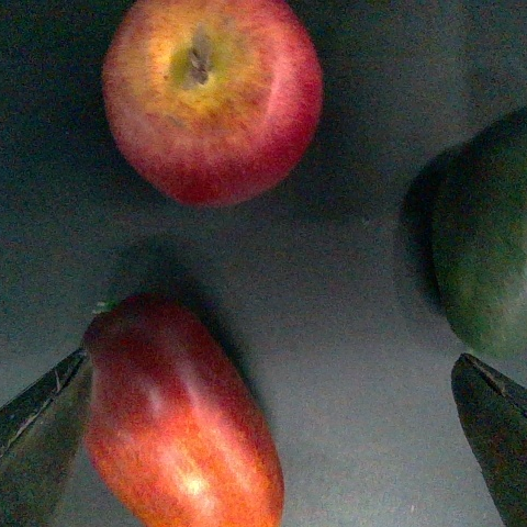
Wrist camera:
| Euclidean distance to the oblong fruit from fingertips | 64 millimetres |
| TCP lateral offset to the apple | left by 15 millimetres |
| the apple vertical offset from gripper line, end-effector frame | up by 49 millimetres |
